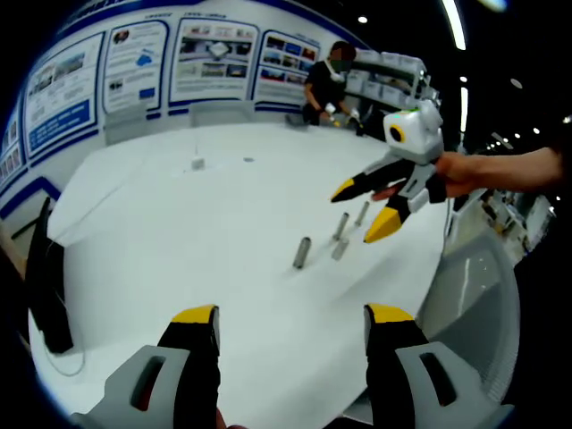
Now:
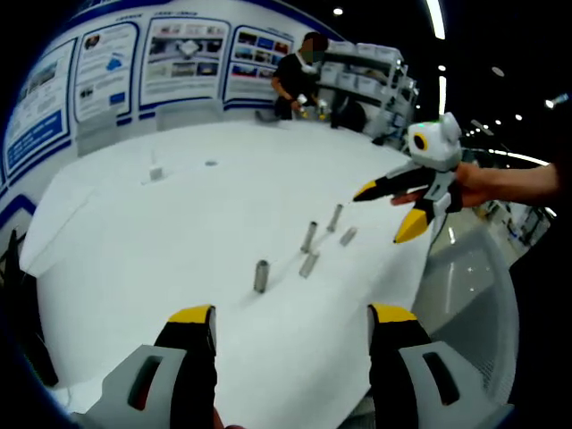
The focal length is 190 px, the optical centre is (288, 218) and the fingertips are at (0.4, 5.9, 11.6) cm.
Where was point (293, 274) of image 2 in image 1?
[326, 257]
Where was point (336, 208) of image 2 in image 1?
[364, 205]
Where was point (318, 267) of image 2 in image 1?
[347, 253]
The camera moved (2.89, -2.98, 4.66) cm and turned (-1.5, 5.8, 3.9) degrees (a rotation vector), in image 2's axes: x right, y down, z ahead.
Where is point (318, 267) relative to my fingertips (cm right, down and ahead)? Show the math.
Same point in image 1: (347, 253)
Lens distortion: small
With the camera's turn undone = (347, 253) rotated by (1.5, -5.8, -3.9) degrees = (328, 244)
Shift in y = 244 - 267 = -23 px
Pixels from centre = 244 - 218 = 26 px
Depth = (focal length · move down - pixels from centre · move ahead) / shift = (190 · (-2.98) - 26 · 4.66) / (-23) = (-566.2 - 121.16) / (-23) = -687.36 / (-23) = 29.9 cm
Right of the camera ≈ 4.8 cm
Down from the camera ≈ 7.9 cm
From the fingertips = (right, down, depth) - fingertips = (4.8, 7.9, 29.9) - (0.4, 5.9, 11.6) = (4.4, 2.0, 18.3) cm
Between the fingers? no
